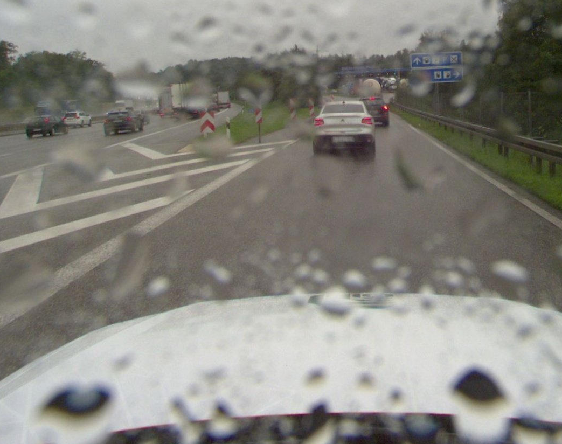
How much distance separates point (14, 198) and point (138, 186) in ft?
6.45

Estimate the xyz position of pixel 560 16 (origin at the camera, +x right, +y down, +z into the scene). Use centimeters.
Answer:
(1109, -784, 1840)

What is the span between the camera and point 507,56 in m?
20.1

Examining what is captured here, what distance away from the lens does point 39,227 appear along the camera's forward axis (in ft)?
23.4

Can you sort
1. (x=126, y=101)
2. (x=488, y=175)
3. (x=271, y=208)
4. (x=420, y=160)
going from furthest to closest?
(x=126, y=101) > (x=420, y=160) > (x=488, y=175) > (x=271, y=208)

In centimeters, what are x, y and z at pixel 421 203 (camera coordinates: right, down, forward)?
(204, -26, 750)

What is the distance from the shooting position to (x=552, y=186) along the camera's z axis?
773cm

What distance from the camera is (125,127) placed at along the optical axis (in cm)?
3124

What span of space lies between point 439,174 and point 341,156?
158 inches

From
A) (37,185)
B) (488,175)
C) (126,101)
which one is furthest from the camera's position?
(126,101)

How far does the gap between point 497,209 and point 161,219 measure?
4.40 metres

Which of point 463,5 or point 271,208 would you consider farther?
point 463,5

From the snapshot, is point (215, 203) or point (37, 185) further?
point (37, 185)

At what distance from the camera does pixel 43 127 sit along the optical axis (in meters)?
37.3

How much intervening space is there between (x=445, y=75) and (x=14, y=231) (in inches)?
1627

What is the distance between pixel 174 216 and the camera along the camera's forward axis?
7.33 m

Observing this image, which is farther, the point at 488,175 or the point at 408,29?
the point at 408,29

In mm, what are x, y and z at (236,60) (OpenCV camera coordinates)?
(-1695, -6008, 19368)

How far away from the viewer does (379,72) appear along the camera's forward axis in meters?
51.6

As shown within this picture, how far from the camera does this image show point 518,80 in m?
17.8

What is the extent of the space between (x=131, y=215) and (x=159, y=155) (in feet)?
29.1

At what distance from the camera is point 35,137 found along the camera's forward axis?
121ft

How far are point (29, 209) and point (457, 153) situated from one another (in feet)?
33.8
